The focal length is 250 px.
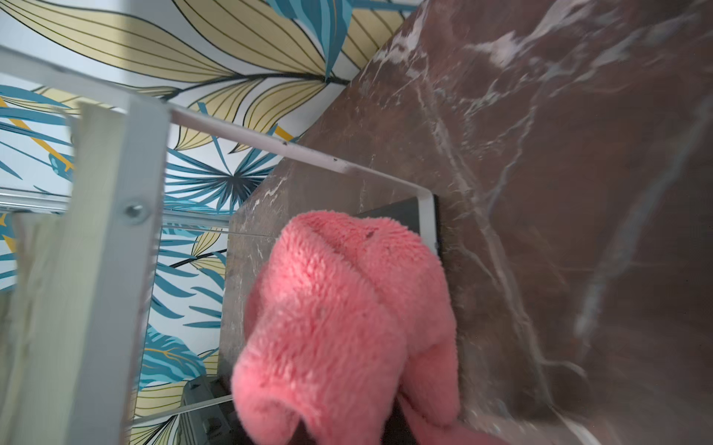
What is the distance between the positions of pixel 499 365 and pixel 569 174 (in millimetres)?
104

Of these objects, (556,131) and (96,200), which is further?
(556,131)

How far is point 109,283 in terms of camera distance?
75mm

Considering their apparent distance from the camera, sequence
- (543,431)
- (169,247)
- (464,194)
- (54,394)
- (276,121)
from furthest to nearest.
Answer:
(169,247) > (276,121) > (464,194) > (543,431) > (54,394)

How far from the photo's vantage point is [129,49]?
0.942 feet

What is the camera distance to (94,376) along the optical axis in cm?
7.0

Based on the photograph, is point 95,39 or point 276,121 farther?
point 276,121

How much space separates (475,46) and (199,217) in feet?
2.757

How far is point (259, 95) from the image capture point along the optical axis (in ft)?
1.169

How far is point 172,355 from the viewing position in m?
0.688

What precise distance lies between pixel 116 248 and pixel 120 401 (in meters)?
0.041

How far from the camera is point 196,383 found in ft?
1.977

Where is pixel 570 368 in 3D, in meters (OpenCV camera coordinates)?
(0.105, 0.067, 0.119)

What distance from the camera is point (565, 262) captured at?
0.125m

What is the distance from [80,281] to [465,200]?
0.188 meters

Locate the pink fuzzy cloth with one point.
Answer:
(339, 307)

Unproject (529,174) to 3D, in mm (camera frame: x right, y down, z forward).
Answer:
(101, -23, 142)

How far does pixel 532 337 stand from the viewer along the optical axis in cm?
13.2
